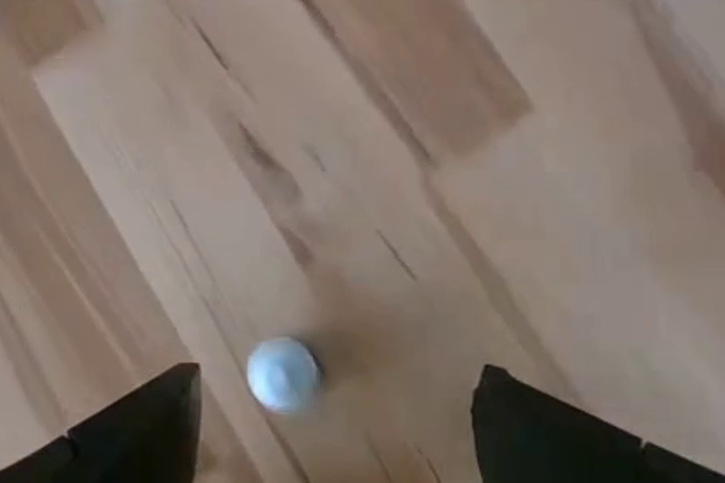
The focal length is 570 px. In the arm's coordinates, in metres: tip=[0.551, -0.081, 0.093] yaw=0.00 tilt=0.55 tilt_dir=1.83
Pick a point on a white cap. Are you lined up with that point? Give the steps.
White cap: pixel (282, 372)
Going straight down, the gripper lands at: (363, 399)
Offset right in the picture ~ -0.019 m
Offset up in the picture ~ 0.007 m
Picture right, in the arm's axes = (cos(yaw), sin(yaw)) = (cos(0.00), sin(0.00)) = (1.000, 0.000)
Picture up, in the arm's axes = (-sin(yaw), cos(yaw)) = (0.000, 1.000)
Move = offset right * picture right + offset up * picture up = -0.019 * (1.000, 0.000) + 0.007 * (0.000, 1.000) = (-0.019, 0.007) m
New position = tip + move = (0.551, -0.081) + (-0.019, 0.007) = (0.532, -0.074) m
Length of the move = sqrt((-0.019)**2 + 0.007**2) = 0.02025 m
Lined up (within 0.02 m)? 0.02025 >= 0.02, so no
